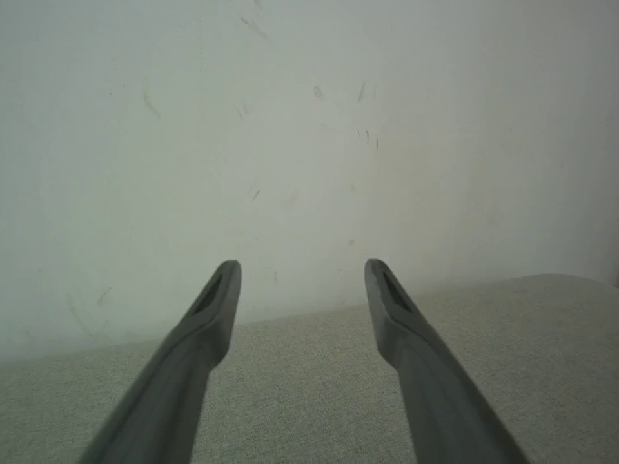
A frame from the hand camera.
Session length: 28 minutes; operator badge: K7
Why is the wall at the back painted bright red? It isn't red; it's a pale, off-white colour.
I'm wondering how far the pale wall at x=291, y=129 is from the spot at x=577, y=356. 402 millimetres
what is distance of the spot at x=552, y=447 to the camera 204 millimetres
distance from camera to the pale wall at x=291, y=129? 421 millimetres
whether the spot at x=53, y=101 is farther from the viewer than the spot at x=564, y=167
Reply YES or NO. NO
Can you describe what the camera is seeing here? Two dark gripper fingers reach in from the bottom over a plain grey-beige, fabric-like surface. Behind it is a pale wall with scattered scuffs and marks, and nothing is being held.
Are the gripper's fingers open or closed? Open, with a gap between them.
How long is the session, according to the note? 28 minutes
